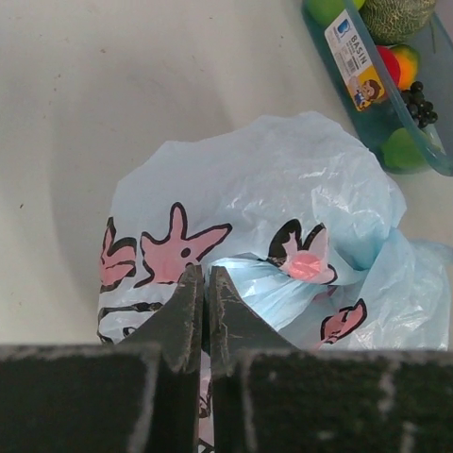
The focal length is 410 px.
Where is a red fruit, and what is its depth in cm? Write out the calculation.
Pixel: (389, 58)
Endpoints: (383, 46), (400, 80)
Apparent size = √((400 − 383)² + (80 − 46)²) = 38 px
Physical size ≈ 5.0 cm
Distance from the camera = focal length × physical size ÷ apparent size = 410 × 5.0 ÷ 38 = 53.9 cm
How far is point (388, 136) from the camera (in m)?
0.521
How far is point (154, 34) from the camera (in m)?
0.427
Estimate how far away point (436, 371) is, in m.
0.033
